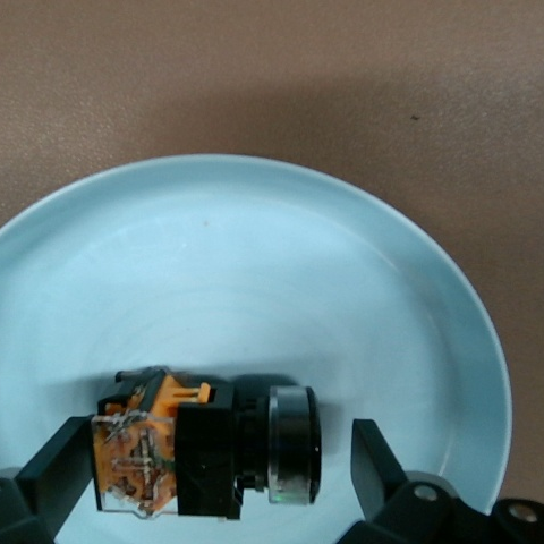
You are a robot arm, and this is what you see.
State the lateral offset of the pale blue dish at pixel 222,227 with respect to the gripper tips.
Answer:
right 0.2 cm
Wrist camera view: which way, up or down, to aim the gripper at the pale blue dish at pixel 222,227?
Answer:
up
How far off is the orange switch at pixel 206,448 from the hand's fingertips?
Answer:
4.2 cm
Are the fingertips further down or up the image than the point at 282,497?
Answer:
up
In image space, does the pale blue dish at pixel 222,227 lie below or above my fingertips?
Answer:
above
